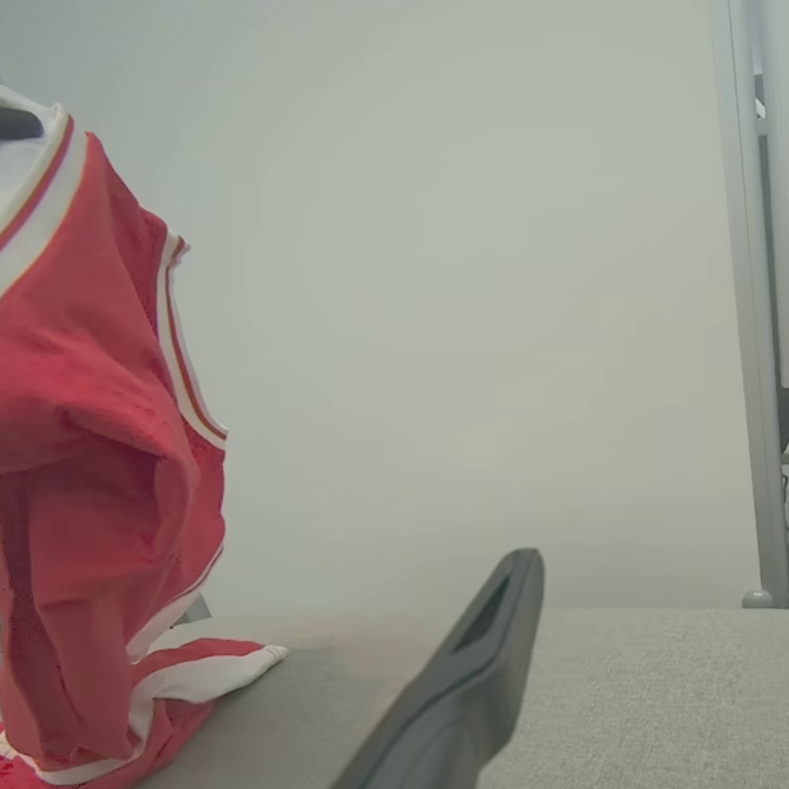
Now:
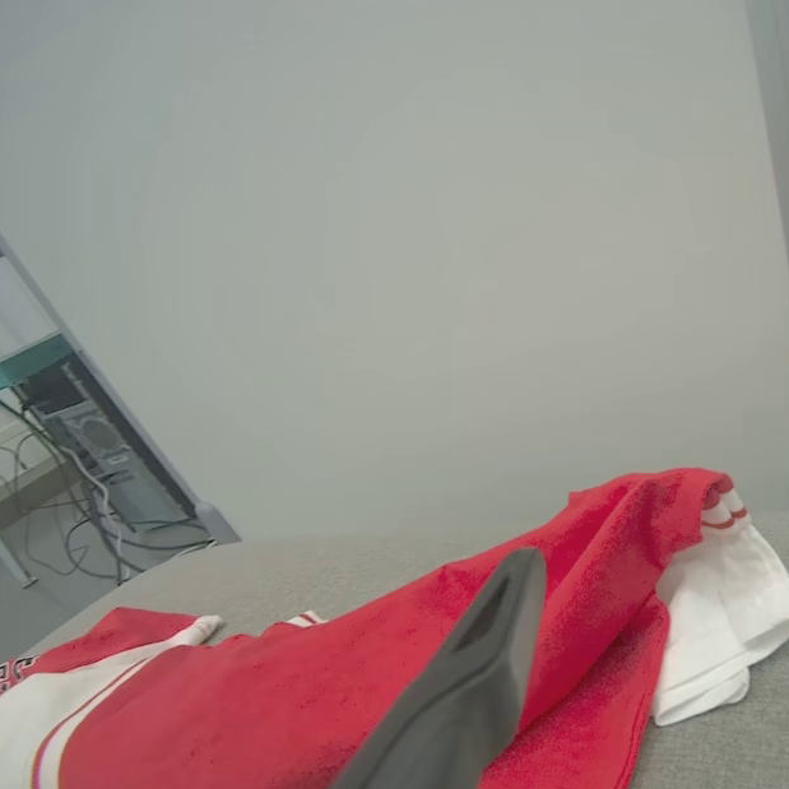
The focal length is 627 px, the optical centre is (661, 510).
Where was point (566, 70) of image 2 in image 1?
[612, 304]
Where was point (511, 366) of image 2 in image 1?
[527, 495]
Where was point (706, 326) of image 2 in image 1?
[685, 482]
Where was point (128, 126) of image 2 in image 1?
[263, 278]
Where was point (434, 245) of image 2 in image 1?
[488, 399]
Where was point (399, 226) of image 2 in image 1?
[464, 382]
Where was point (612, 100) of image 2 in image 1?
[641, 326]
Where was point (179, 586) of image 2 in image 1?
[237, 628]
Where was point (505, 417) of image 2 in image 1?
[512, 535]
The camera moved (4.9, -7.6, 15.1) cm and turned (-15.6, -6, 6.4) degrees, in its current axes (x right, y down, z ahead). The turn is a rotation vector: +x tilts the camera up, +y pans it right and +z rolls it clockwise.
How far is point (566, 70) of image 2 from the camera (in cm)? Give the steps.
Match in image 1: (612, 304)
Lens distortion: small
Without the rotation = (612, 304) rotated by (15.6, 6, -6.4) degrees = (640, 97)
Parallax in x = 640 − 566 = 74 px
Pixels from centre = 640 − 661 = -21 px
Depth = (focal length × move right − pixels from centre × move ahead) ÷ parallax = (627 × 4.9 − (-21) × 15.1) ÷ 74 = (3072.3 − (-317.1)) ÷ 74 = 3389.4 ÷ 74 = 45.8 cm
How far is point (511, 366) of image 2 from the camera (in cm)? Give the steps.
Match in image 1: (527, 495)
Lens distortion: small
Without the rotation = (527, 495) rotated by (15.6, 6, -6.4) degrees = (580, 333)
Parallax in x = 580 − 511 = 69 px
Pixels from centre = 580 − 661 = -81 px
Depth = (focal length × move right − pixels from centre × move ahead) ÷ parallax = (627 × 4.9 − (-81) × 15.1) ÷ 69 = (3072.3 − (-1223.1)) ÷ 69 = 4295.4 ÷ 69 = 62.3 cm
